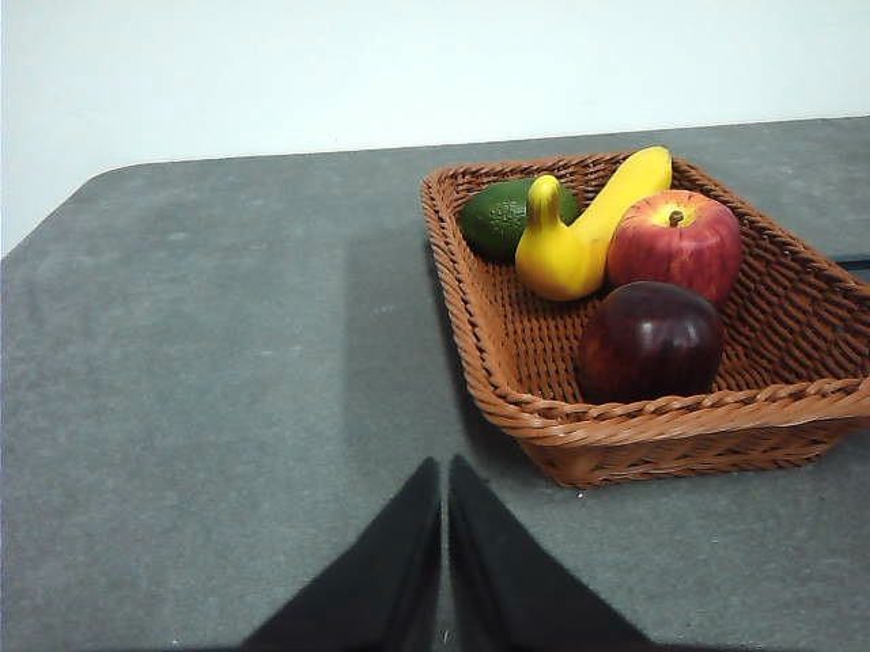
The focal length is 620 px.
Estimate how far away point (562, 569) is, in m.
0.082
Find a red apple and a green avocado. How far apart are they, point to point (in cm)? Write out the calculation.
Red apple: pixel (674, 241), depth ≈ 32.1 cm
Green avocado: pixel (506, 213), depth ≈ 41.1 cm
Gap in the image plane ≈ 8.4 cm
Depth gap = 41.1 - 32.1 = 9.0 cm
Distance = √(gap in the image plane² + depth gap²) = √(8.4² + 9.0²) = 12.3 cm
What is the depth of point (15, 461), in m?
0.300
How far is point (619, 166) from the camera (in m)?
0.464
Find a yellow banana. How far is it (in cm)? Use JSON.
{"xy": [597, 224], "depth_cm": 37.3}
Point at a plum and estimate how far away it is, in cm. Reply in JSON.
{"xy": [653, 341], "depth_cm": 26.4}
